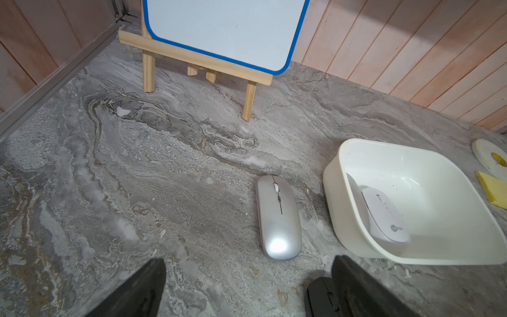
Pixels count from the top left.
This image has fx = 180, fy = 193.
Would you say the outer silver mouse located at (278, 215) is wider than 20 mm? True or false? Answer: True.
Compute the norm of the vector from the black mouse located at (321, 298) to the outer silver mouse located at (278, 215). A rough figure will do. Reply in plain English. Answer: Straight-line distance, the black mouse located at (321, 298) to the outer silver mouse located at (278, 215): 96 mm.
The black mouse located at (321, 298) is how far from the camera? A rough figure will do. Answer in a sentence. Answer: The z-distance from the camera to the black mouse located at (321, 298) is 200 mm.
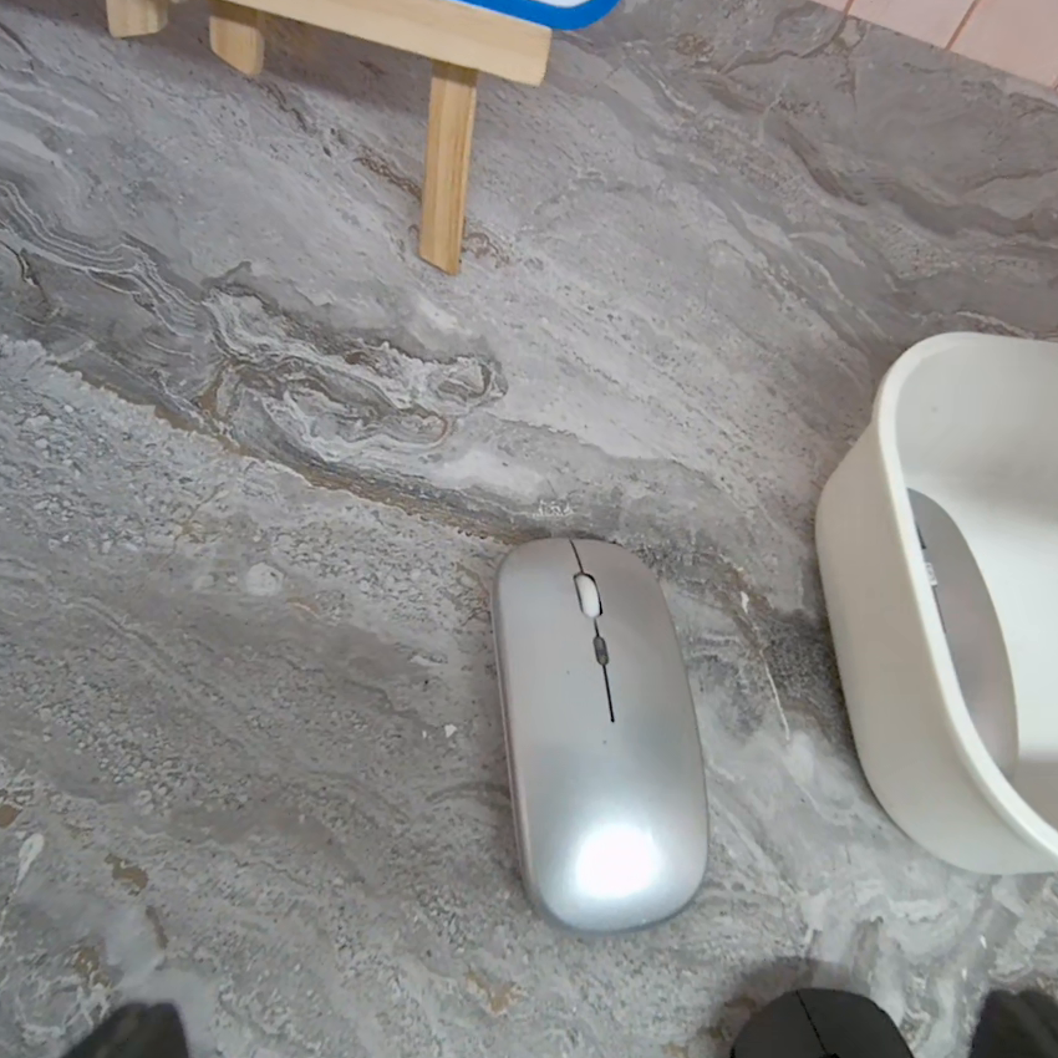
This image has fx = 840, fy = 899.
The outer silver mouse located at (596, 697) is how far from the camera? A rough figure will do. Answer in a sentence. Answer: The z-distance from the camera to the outer silver mouse located at (596, 697) is 234 mm.
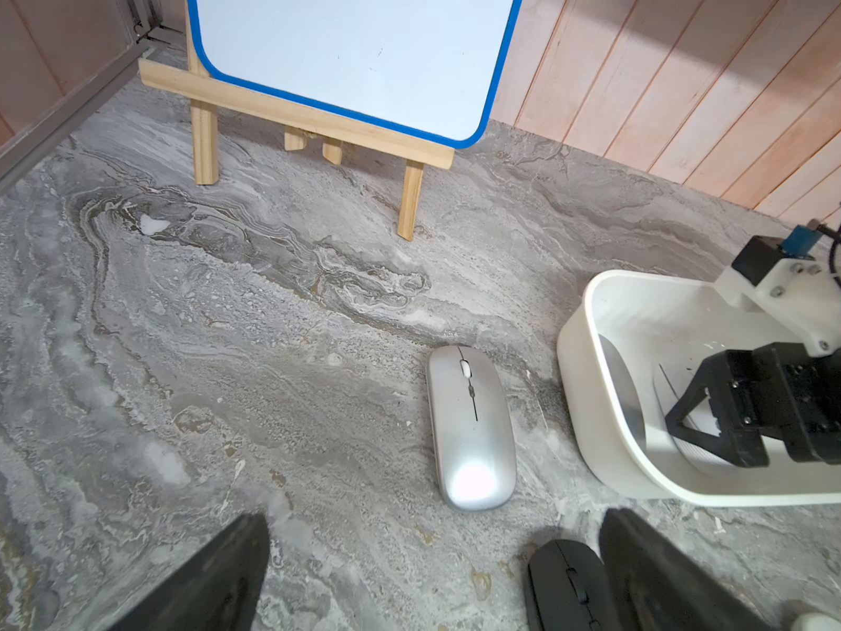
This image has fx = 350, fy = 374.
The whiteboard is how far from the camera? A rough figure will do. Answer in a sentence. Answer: The z-distance from the camera to the whiteboard is 247 mm.
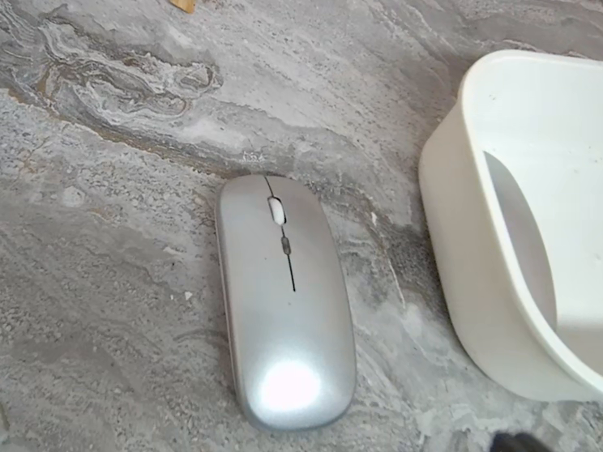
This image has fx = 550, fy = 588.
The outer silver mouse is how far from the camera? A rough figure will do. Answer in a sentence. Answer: The z-distance from the camera to the outer silver mouse is 235 mm.
